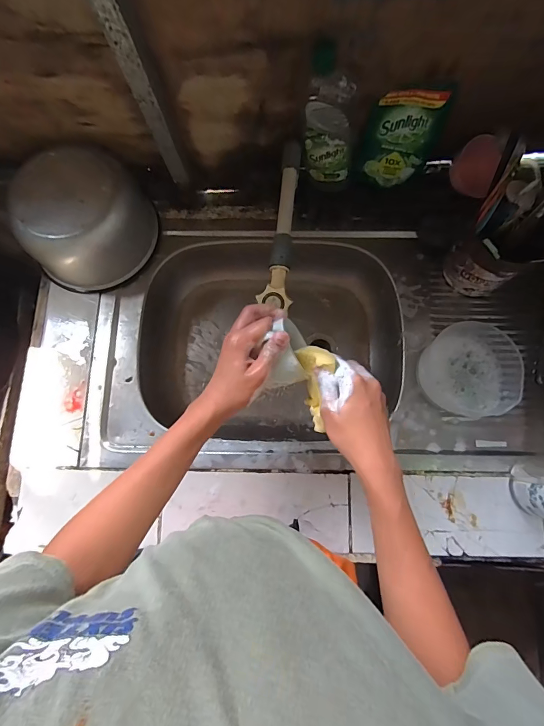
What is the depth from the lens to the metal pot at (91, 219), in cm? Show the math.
Edges: (7, 218), (158, 218)
True size across the line of sight: about 25.9 cm
Size in pixels = 158 - 7 = 151 px
Focal length: about 370 px
Depth = focal length * true size / size in pixels = 370 * 25.9 / 151 = 63.5 cm
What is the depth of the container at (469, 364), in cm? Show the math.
Edges: (416, 370), (524, 370)
True size across the line of sight: about 17.7 cm
Size in pixels = 524 - 416 = 108 px
Depth = focal length * true size / size in pixels = 370 * 17.7 / 108 = 60.6 cm
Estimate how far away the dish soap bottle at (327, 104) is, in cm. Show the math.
Edges: (333, 40), (325, 189)
True size across the line of sight: about 22.8 cm
Size in pixels = sqrt((333 - 325)^2 + (189 - 40)^2) = 149 px
Depth = focal length * true size / size in pixels = 370 * 22.8 / 149 = 56.6 cm
